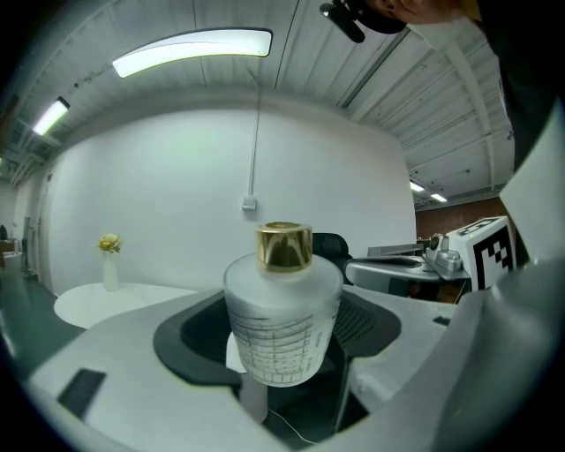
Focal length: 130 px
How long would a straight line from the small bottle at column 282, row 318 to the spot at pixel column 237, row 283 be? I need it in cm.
2.8 cm
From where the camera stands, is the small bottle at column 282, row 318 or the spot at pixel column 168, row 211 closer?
The small bottle at column 282, row 318
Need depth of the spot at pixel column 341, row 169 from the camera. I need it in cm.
87.8 cm
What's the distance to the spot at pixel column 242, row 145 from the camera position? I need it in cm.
73.6 cm
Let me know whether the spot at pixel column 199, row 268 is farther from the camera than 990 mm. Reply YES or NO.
NO
